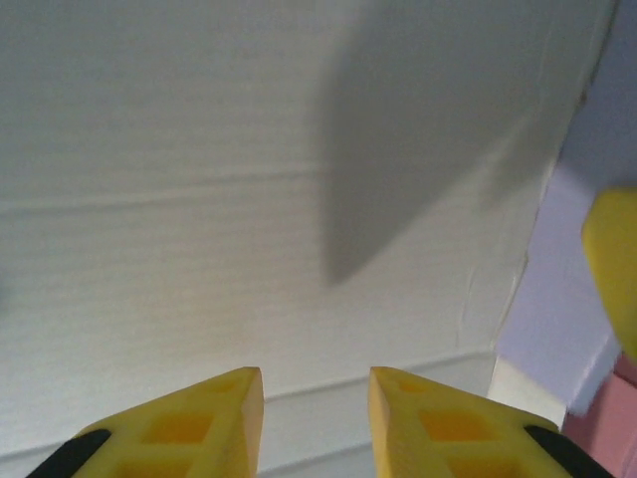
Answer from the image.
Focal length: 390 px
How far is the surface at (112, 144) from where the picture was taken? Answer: approx. 83 millimeters
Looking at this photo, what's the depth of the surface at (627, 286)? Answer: approx. 81 millimeters
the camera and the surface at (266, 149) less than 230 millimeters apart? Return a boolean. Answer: true
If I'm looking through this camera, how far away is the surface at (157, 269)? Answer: approx. 96 millimeters
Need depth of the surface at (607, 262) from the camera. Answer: approx. 90 millimeters
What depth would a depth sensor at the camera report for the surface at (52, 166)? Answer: approx. 81 millimeters
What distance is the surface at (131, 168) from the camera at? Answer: approx. 86 millimeters
